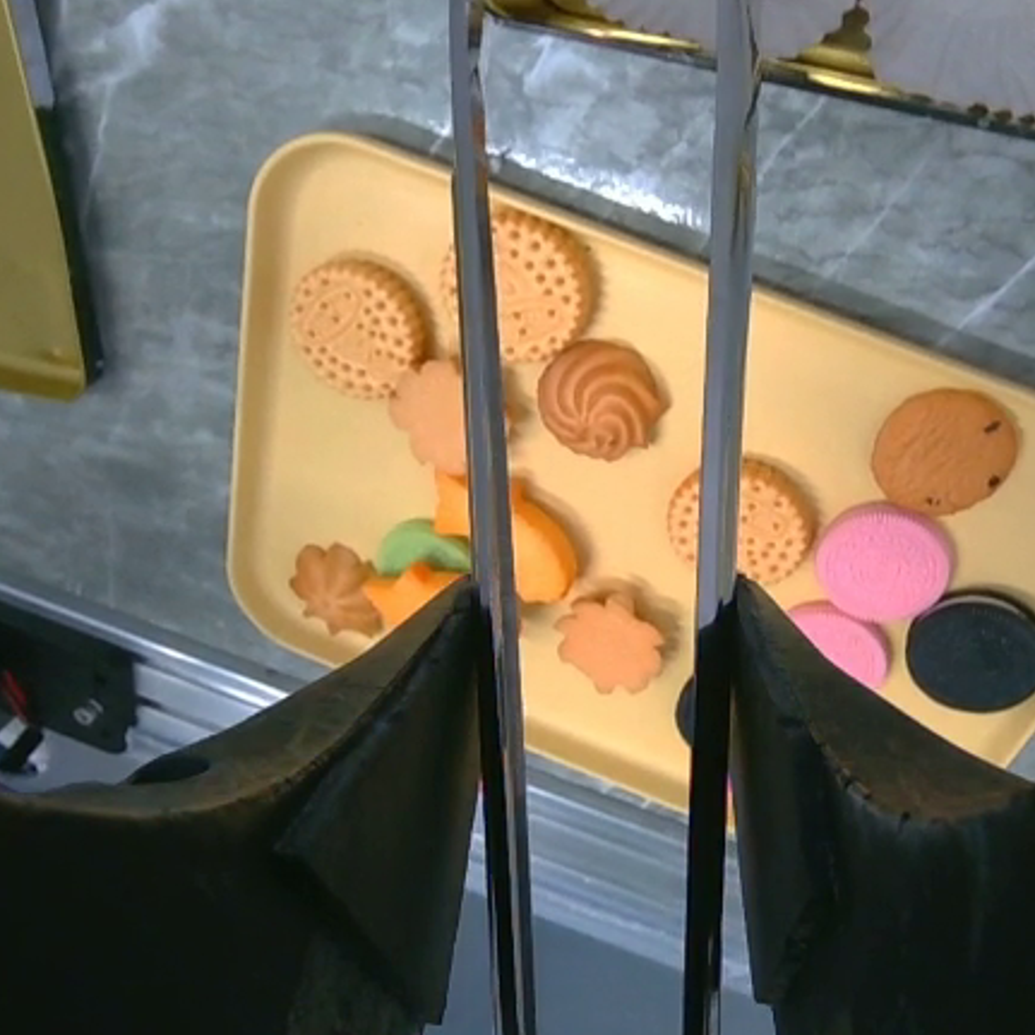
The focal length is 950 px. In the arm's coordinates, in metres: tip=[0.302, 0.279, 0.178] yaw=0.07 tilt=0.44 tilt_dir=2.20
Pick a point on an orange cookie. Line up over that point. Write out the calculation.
Orange cookie: at (944, 450)
Going straight down, the gripper lands at: (757, 296)
Gap right in the picture ≈ 0.060 m
Gap up in the picture ≈ -0.044 m
Picture right, in the arm's axes = (cos(yaw), sin(yaw)) = (cos(0.07), sin(0.07)) = (0.998, 0.070)
Picture up, in the arm's axes = (-sin(yaw), cos(yaw)) = (-0.070, 0.998)
Move = gap right × picture right + gap up × picture up = 0.060 × (0.998, 0.070) + (-0.044) × (-0.070, 0.998) = (0.063, -0.040) m
Target = tip + move = (0.302, 0.279) + (0.063, -0.040) = (0.365, 0.239) m
Distance to move = √(0.063² + (-0.040)²) = 0.075 m
Lined up already (within 0.02 m)? 0.075 ≥ 0.02, so no
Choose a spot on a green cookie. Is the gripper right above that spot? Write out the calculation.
Green cookie: at (411, 543)
Going straight down, the gripper lands at: (757, 296)
Gap right in the picture ≈ -0.126 m
Gap up in the picture ≈ -0.105 m
Picture right, in the arm's axes = (cos(yaw), sin(yaw)) = (cos(0.07), sin(0.07)) = (0.998, 0.070)
Picture up, in the arm's axes = (-sin(yaw), cos(yaw)) = (-0.070, 0.998)
Move = gap right × picture right + gap up × picture up = -0.126 × (0.998, 0.070) + (-0.105) × (-0.070, 0.998) = (-0.118, -0.114) m
Target = tip + move = (0.302, 0.279) + (-0.118, -0.114) = (0.184, 0.165) m
Distance to move = √((-0.118)² + (-0.114)²) = 0.164 m
Lined up (within 0.02 m)? 0.164 ≥ 0.02, so no
